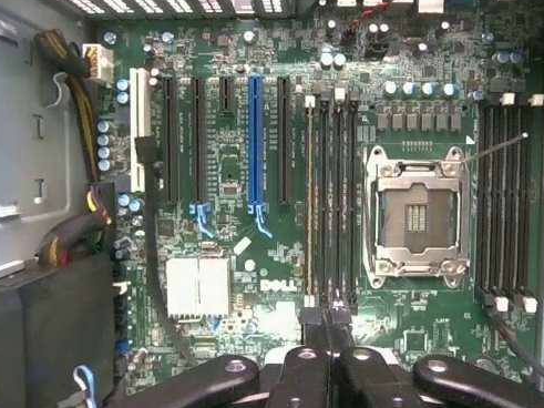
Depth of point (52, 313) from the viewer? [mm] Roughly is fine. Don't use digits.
two hundred forty millimetres
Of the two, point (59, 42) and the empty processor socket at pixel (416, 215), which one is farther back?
the empty processor socket at pixel (416, 215)
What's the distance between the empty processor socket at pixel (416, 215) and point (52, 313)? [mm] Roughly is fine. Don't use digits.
two hundred thirty-six millimetres
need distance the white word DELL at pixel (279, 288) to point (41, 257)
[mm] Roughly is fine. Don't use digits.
one hundred fifty-six millimetres
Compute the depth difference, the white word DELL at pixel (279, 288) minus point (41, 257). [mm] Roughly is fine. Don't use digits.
sixty-one millimetres
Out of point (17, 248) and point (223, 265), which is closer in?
point (17, 248)
